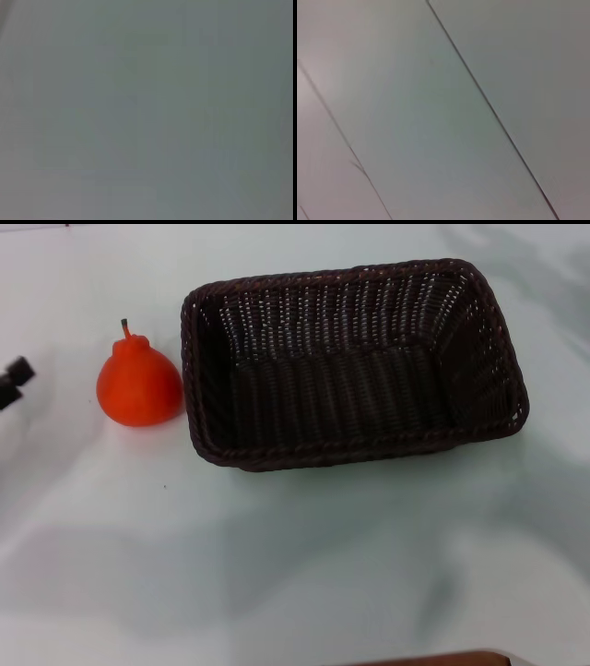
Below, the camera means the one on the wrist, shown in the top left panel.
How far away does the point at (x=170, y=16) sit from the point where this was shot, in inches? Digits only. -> 20
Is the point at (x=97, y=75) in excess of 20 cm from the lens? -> yes
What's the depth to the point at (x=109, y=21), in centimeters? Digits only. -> 49
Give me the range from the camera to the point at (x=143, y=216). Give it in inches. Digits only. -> 24
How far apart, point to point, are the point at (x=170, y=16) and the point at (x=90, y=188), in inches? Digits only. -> 7
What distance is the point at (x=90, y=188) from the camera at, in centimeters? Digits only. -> 56
